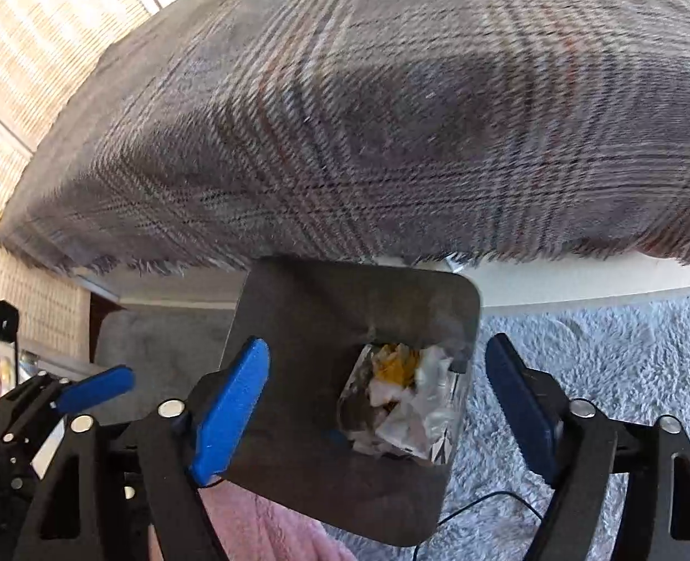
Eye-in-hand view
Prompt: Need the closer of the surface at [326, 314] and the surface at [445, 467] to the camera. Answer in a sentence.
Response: Weighing the surface at [326, 314] against the surface at [445, 467] for camera distance, the nearer is the surface at [445, 467].

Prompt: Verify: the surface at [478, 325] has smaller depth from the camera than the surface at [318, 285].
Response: Yes

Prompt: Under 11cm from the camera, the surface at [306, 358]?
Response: No

